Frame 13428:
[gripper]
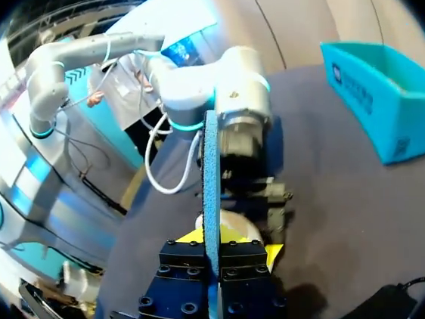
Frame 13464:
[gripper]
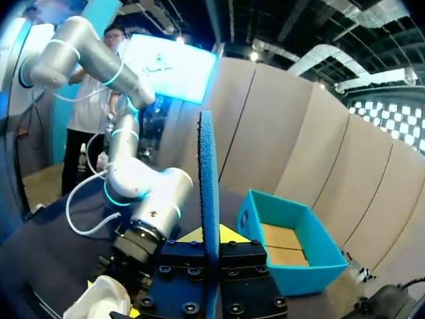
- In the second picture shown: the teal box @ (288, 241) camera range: 0.541 m
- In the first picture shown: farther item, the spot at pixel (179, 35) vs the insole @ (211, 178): the spot at pixel (179, 35)
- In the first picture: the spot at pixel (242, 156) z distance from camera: 0.150 m
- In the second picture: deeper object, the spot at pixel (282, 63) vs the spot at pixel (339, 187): the spot at pixel (282, 63)
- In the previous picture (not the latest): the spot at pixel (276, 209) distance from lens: 0.172 m
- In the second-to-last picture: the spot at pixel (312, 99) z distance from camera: 0.368 m
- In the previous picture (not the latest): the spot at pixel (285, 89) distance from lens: 0.469 m
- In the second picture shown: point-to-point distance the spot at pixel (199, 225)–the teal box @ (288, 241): 0.373 m
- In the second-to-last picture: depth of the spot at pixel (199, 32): 1.372 m
